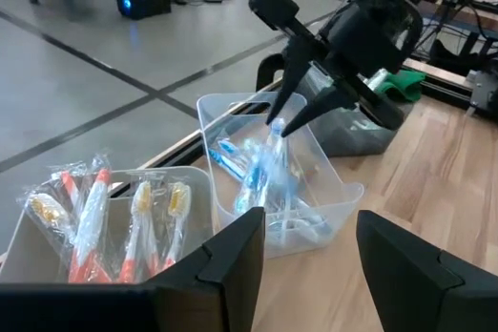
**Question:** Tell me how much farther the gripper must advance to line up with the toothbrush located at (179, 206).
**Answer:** 13.7 cm

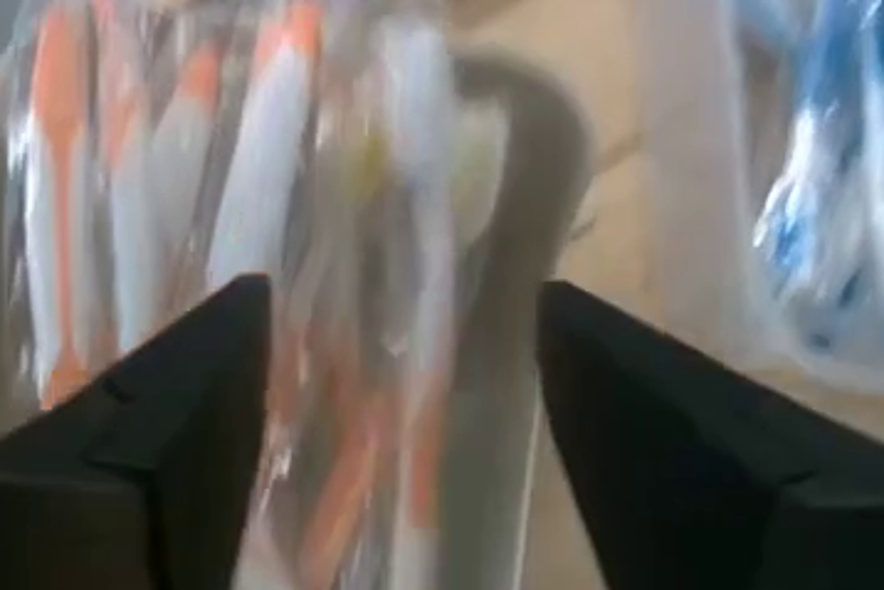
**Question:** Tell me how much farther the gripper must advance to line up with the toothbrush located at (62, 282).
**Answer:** 5.0 cm

